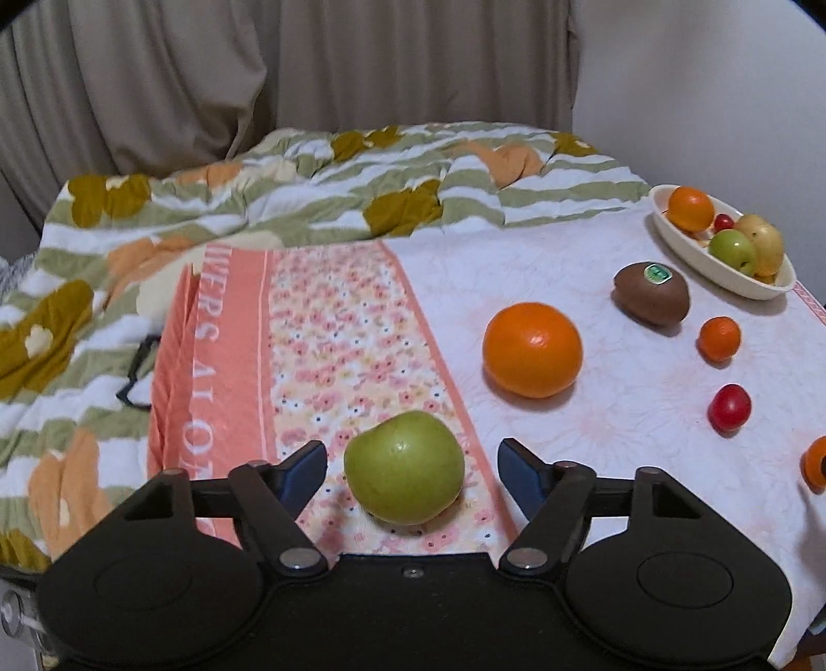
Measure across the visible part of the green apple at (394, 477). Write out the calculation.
Physical size ≈ 4.8 cm
Endpoints: (355, 497), (460, 445)
Apparent size = √((460 − 355)² + (497 − 445)²) = 117 px
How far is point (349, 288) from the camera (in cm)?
28.4
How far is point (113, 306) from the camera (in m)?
0.54
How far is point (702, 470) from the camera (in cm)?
17.6
